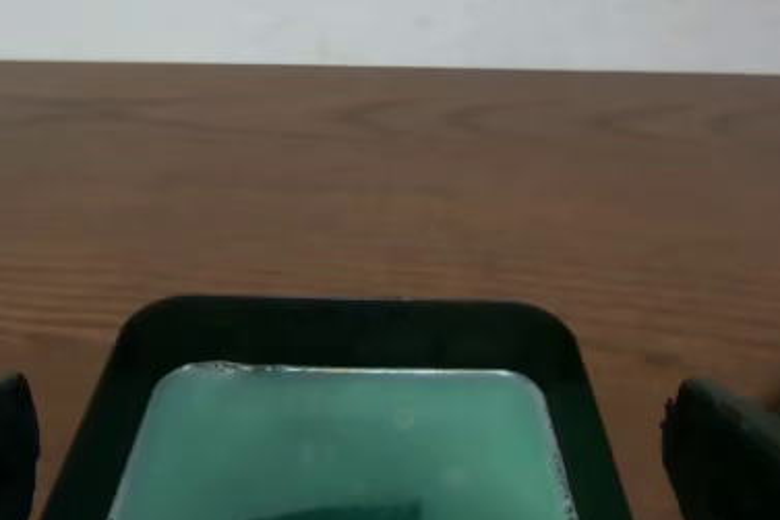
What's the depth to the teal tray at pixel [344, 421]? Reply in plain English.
From the viewpoint of this photo, the teal tray at pixel [344, 421] is 28.1 cm away.
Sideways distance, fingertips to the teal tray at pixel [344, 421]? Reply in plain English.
Taken left-right from the claw, the teal tray at pixel [344, 421] is located 0.3 cm left.
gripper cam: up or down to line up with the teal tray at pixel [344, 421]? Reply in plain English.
In image space, the end effector points at the teal tray at pixel [344, 421] after moving down.
